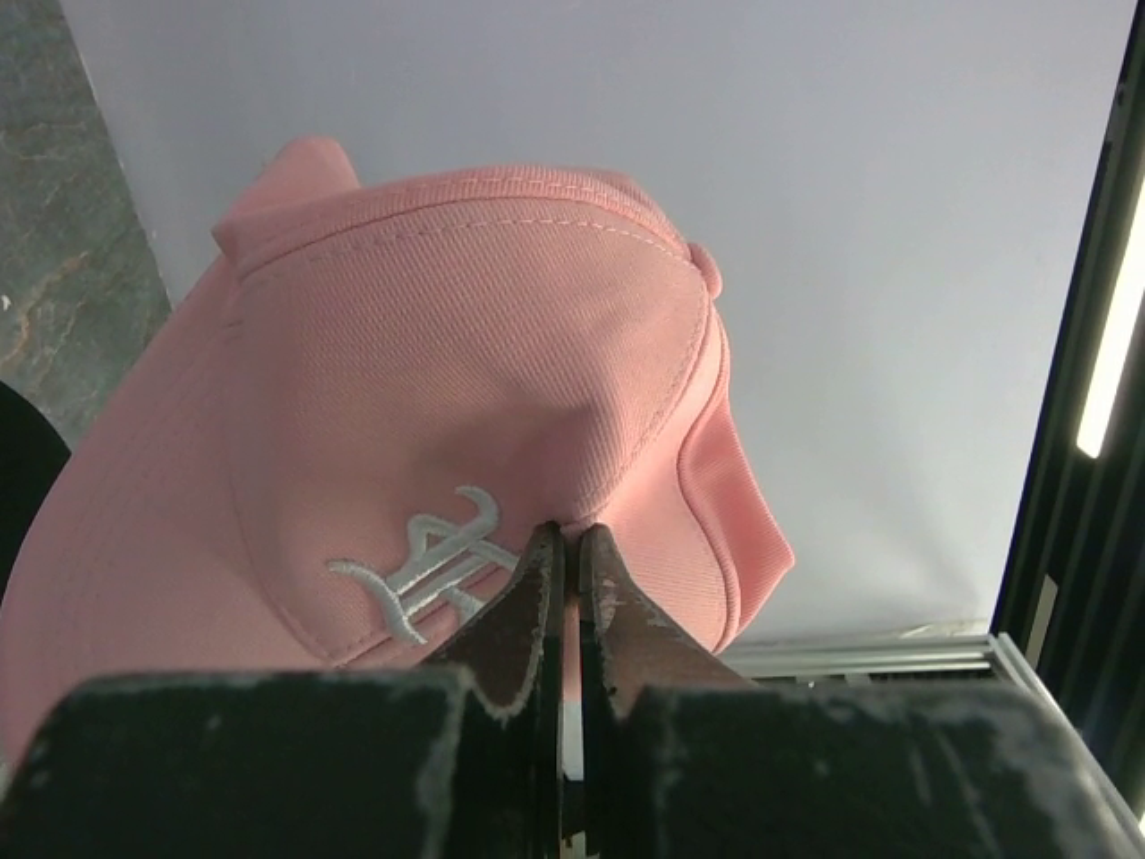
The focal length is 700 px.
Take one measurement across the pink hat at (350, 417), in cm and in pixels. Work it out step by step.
Actual size ≈ 15.0 cm
Edge pixels: (71, 461), (727, 360)
Size in pixels = √((727 − 71)² + (461 − 360)²) = 664 px
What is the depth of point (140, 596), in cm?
16.6
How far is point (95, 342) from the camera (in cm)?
60.5
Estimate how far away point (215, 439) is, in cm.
14.9
